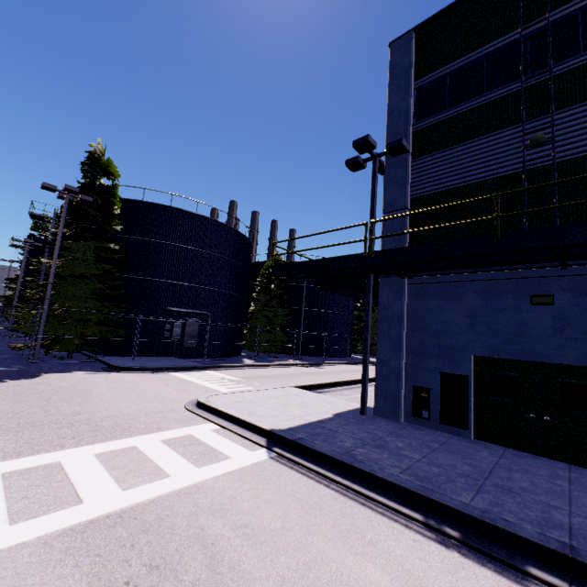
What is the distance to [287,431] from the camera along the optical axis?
788 centimetres

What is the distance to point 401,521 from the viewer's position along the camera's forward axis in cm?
478

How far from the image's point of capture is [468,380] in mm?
8734

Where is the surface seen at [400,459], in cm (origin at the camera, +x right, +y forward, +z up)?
(240, 660, -374)

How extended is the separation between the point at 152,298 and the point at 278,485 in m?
20.7

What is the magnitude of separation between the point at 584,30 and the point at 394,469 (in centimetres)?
1280

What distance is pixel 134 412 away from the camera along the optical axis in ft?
30.5

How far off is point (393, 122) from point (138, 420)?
544 inches

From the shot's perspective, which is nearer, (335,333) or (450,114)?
(450,114)

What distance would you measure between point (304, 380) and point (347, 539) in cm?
1453

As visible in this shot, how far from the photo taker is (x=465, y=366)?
348 inches

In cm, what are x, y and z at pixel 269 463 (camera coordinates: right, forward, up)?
(-54, 647, -375)

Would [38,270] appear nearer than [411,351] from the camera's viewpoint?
No

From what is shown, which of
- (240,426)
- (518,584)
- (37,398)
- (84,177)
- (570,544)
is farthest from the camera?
(84,177)

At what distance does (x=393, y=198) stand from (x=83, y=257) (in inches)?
725

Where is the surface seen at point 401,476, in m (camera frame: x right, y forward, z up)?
(2.13, 5.79, -3.61)

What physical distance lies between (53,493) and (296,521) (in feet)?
12.9

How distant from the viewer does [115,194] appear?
795 inches

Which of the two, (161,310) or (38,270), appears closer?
(161,310)

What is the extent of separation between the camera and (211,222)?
26.0 metres

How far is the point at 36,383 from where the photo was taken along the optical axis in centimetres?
1192

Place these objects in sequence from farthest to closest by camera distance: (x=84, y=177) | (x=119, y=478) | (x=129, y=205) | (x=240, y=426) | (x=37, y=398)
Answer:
(x=129, y=205) > (x=84, y=177) > (x=37, y=398) > (x=240, y=426) > (x=119, y=478)

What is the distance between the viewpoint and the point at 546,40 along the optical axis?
29.0ft
